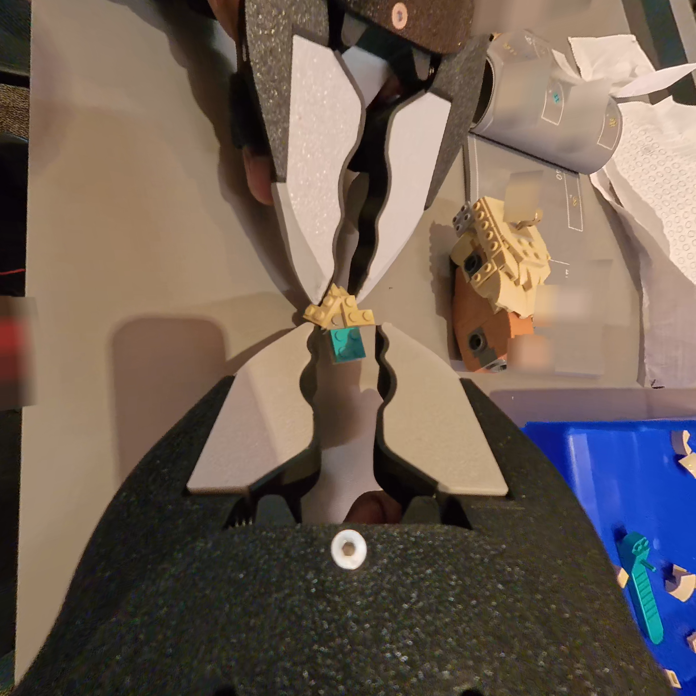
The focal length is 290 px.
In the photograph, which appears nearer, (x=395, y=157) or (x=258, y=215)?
(x=395, y=157)

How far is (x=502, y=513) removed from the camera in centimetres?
5.9

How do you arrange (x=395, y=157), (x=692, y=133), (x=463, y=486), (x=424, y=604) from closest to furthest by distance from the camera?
(x=424, y=604) < (x=463, y=486) < (x=395, y=157) < (x=692, y=133)

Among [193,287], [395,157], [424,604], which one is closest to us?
[424,604]

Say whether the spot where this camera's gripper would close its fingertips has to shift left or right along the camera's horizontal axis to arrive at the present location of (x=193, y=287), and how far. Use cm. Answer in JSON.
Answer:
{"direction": "left", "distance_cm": 8.0}

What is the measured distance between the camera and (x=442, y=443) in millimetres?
73

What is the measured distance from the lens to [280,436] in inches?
2.91

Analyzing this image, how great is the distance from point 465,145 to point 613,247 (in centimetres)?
17.8

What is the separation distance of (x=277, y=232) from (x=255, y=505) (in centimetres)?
14.9

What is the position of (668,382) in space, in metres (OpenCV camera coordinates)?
(0.268, 0.029, 0.244)

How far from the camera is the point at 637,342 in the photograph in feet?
0.87

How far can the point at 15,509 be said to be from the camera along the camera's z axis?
142 mm

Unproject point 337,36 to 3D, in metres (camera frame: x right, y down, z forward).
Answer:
(-0.004, -0.104, 0.097)

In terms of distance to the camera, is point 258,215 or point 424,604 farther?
point 258,215

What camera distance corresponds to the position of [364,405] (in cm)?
17.1

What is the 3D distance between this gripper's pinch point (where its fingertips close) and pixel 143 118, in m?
0.16

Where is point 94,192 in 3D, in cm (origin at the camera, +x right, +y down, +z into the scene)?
(-12.4, -7.6, 14.3)

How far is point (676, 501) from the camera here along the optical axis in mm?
242

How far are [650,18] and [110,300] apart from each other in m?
0.71

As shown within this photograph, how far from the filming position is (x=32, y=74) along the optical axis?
0.466 feet

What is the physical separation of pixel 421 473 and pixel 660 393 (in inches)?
13.09

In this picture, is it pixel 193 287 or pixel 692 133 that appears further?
pixel 692 133

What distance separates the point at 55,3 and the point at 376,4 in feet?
0.60

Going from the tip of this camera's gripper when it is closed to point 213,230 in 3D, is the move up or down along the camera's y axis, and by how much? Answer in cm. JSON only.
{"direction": "up", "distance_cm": 5.4}

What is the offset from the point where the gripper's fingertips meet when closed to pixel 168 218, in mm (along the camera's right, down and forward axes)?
(-94, -58, 8)

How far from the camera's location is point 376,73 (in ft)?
0.39

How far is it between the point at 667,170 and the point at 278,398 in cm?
41.2
